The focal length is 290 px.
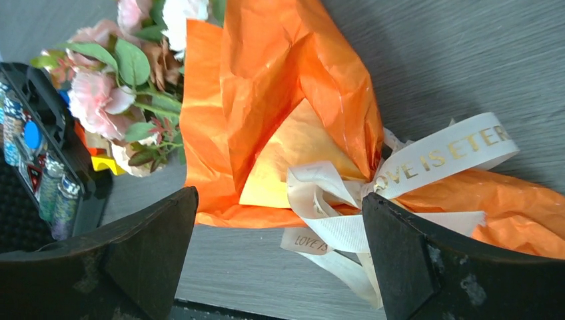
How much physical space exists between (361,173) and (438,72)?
0.308ft

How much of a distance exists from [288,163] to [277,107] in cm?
4.2

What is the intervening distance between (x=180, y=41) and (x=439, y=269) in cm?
23.6

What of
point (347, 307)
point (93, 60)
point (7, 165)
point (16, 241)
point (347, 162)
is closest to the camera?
point (347, 162)

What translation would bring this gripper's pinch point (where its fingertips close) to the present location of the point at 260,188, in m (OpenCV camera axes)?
(-0.016, 0.005, 0.080)

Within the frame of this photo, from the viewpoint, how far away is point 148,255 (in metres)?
0.095

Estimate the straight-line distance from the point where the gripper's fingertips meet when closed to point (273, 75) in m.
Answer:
0.070

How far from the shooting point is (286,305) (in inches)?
13.63

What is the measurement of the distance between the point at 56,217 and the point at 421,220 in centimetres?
64.8

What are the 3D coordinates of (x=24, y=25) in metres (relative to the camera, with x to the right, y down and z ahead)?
(-0.506, -0.264, 0.558)

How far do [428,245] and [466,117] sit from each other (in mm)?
159

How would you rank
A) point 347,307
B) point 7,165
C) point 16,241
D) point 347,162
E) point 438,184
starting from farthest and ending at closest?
point 7,165
point 16,241
point 347,307
point 347,162
point 438,184

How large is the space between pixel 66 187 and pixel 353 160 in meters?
0.508

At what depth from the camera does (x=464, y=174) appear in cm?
17.0

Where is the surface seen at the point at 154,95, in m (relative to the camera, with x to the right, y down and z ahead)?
(-0.119, -0.060, 0.261)

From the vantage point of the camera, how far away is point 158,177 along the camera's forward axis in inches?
16.89

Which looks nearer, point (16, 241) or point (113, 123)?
point (113, 123)

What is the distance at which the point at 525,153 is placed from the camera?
188 mm

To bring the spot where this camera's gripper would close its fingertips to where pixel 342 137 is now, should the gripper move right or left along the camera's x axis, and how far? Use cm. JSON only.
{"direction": "right", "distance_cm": 4.0}

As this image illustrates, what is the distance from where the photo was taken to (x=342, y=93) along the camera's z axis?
0.553ft

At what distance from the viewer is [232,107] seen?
178mm

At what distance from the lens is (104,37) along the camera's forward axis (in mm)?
255

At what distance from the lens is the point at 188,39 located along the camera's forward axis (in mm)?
205

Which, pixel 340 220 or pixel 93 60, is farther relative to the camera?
pixel 93 60

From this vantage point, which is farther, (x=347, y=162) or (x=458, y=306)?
(x=347, y=162)

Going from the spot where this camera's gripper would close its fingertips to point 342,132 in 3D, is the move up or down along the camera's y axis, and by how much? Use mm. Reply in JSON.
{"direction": "up", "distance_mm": 35}

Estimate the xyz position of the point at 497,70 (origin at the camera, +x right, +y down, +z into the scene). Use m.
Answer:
(0.139, -0.059, 0.186)
